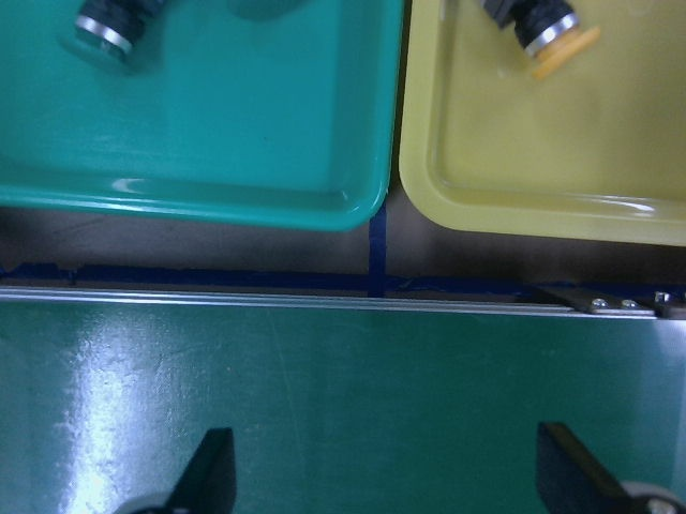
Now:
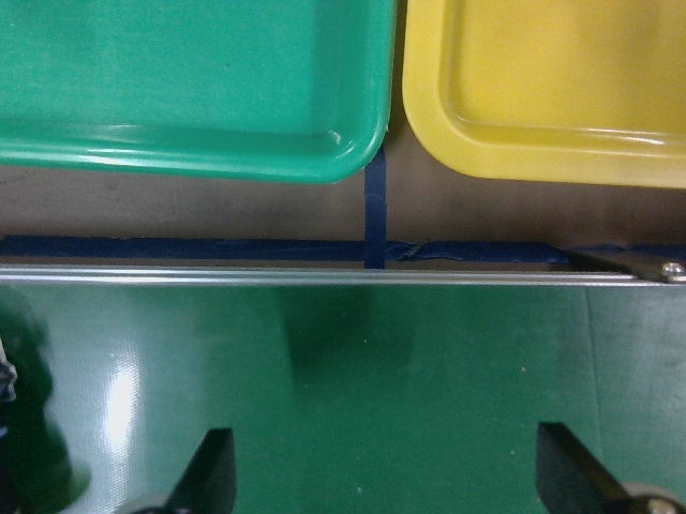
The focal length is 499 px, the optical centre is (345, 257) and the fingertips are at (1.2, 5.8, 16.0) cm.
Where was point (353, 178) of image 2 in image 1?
[360, 226]
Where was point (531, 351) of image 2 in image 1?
[498, 367]
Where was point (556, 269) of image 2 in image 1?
[518, 300]
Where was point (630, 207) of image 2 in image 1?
[580, 251]
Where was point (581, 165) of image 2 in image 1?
[538, 222]
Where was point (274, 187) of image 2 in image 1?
[298, 232]
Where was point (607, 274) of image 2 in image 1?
[552, 306]
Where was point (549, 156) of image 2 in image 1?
[512, 214]
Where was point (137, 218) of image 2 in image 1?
[189, 254]
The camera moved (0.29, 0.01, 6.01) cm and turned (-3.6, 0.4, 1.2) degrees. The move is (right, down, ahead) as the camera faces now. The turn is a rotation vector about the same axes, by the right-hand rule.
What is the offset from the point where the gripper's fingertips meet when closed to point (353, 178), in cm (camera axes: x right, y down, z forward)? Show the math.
In image 1: (360, 226)
Lens distortion: small
With the camera's turn undone = (360, 226) rotated by (3.6, -0.4, -1.2) degrees = (356, 194)
Parallax in y = 194 - 178 = 16 px
Pixels from centre = 194 - 257 = -63 px
Depth = (focal length * move down - pixels from centre * move ahead) / parallax = (499 * 0.01 - (-63) * 6.01) / 16 = (4.99 - (-378.63)) / 16 = 383.62 / 16 = 24.0 cm
Right of the camera = (x - centre x) * depth / focal length = (353 - 345) * 24.0 / 499 = 0.4 cm
Down from the camera = (y - centre y) * depth / focal length = (178 - 257) * 24.0 / 499 = -3.8 cm
Offset = (right, down, depth) - fingertips = (0.4, -3.8, 24.0) - (1.2, 5.8, 16.0) = (-0.8, -9.6, 8.0) cm
Between the fingers? no
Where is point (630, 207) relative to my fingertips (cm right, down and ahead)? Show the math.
In image 1: (580, 251)
Lens distortion: small
With the camera's turn undone = (580, 251) rotated by (3.6, -0.4, -1.2) degrees = (576, 215)
Parallax in x = 576 - 630 = -54 px
Pixels from centre = 576 - 345 = 231 px
Depth = (focal length * move right - pixels from centre * move ahead) / parallax = (499 * 0.29 - 231 * 6.01) / (-54) = (144.71 - 1388.31) / (-54) = -1243.6 / (-54) = 23.0 cm
Right of the camera = (x - centre x) * depth / focal length = (630 - 345) * 23.0 / 499 = 13.1 cm
Down from the camera = (y - centre y) * depth / focal length = (207 - 257) * 23.0 / 499 = -2.3 cm
Offset = (right, down, depth) - fingertips = (13.1, -2.3, 23.0) - (1.2, 5.8, 16.0) = (11.9, -8.1, 7.0) cm
Between the fingers? no
